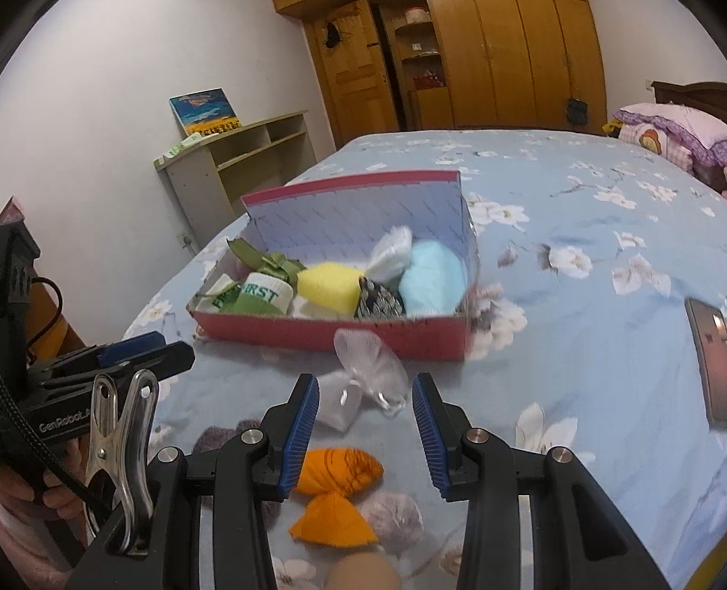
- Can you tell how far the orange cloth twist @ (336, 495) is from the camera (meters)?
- 0.139 m
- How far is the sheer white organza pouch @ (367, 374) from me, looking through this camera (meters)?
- 0.189 m
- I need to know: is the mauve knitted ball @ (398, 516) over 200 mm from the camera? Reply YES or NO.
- NO
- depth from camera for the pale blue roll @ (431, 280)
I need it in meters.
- 0.238 m
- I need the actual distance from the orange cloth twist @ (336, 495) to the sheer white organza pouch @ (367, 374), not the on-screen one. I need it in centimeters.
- 8.2 cm
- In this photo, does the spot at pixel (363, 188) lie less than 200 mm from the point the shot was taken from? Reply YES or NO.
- NO
